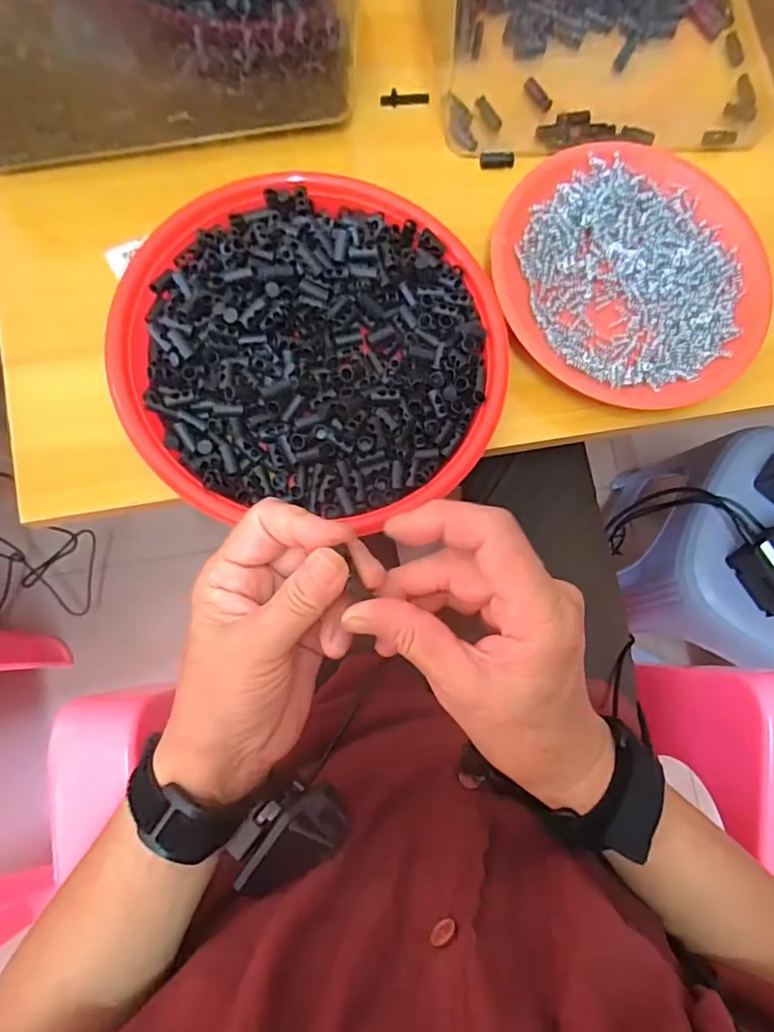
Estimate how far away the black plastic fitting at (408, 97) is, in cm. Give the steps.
Edges: (380, 96), (430, 102)
True span: about 3.7 cm
Apparent span = sqrt((430 - 380)^2 + (102 - 96)^2) = 50 px
Focal length: about 560 px
Depth = focal length * true span / apparent span = 560 * 3.7 / 50 = 41.4 cm
